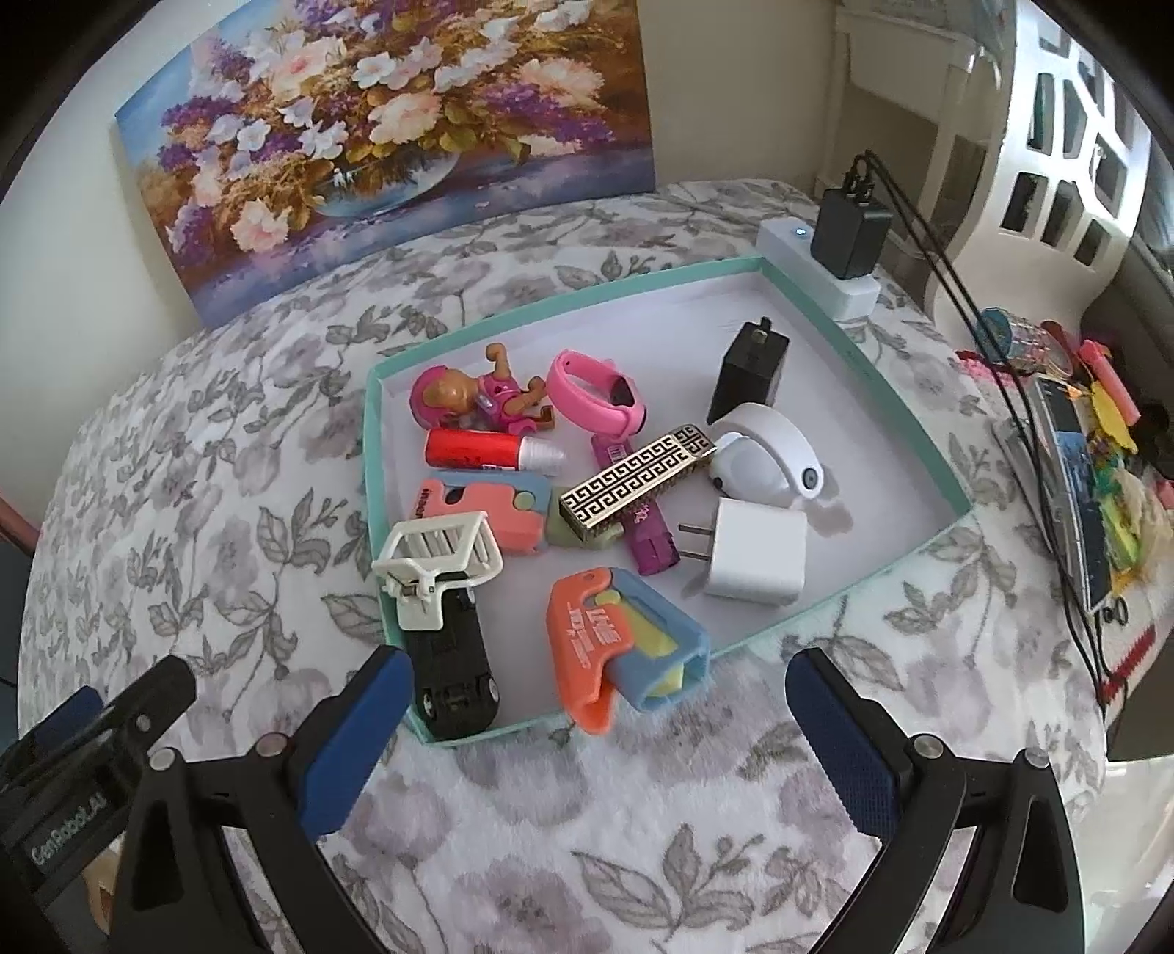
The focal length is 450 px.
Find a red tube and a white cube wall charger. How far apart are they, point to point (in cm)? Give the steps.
Red tube: at (485, 450), depth ≈ 22.2 cm
White cube wall charger: at (756, 558), depth ≈ 18.2 cm
Gap across the image ≈ 13.4 cm
Depth gap = 22.2 − 18.2 = 4.0 cm
Straight-line distance = √(gap across the image² + depth gap²) = √(13.4² + 4.0²) = 14.0 cm
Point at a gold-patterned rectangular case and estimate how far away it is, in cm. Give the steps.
Location: (639, 478)
Edges: (623, 457), (648, 494)
Size in the image = √((648 − 623)² + (494 − 457)²) = 45 px
Physical size ≈ 2.1 cm
Distance from the camera = focal length × physical size / size in the image = 450 × 2.1 / 45 = 21.0 cm
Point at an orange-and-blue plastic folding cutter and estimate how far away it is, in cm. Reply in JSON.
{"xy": [624, 646], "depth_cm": 15.3}
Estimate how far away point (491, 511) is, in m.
0.209
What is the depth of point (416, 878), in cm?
15.1
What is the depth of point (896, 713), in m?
0.169
